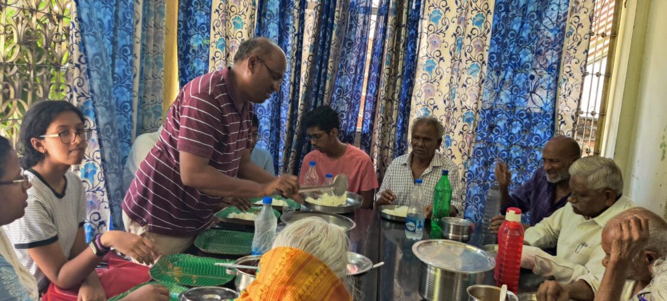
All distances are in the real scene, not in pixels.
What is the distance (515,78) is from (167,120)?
3191 millimetres

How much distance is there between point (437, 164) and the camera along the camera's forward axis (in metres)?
3.52

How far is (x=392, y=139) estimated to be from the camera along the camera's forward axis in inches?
168

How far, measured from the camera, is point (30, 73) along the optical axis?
2801mm

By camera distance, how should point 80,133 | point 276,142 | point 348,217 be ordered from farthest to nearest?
point 276,142, point 348,217, point 80,133

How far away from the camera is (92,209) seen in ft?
11.2

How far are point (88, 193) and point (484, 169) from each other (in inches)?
137

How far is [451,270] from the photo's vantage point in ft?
5.46

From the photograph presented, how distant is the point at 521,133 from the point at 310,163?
222 cm

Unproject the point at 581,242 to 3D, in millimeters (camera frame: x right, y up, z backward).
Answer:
(1352, -500, -2355)

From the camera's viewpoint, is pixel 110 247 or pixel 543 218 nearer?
pixel 110 247

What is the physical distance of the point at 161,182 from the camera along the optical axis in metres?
2.21

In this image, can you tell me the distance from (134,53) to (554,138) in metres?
3.36

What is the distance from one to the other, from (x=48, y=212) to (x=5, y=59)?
1255mm

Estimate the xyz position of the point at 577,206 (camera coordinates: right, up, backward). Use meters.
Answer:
(1.33, -0.31, -2.35)

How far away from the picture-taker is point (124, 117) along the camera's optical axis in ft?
11.7

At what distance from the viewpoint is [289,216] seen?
2.64 metres

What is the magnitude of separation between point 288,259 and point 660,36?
11.8 ft

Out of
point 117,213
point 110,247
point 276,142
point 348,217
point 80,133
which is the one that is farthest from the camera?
point 276,142

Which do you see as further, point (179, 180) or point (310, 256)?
point (179, 180)

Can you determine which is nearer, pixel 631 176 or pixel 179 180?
pixel 179 180

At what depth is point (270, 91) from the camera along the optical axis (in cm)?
231

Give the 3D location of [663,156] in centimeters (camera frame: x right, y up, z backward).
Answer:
(231, -4, -303)
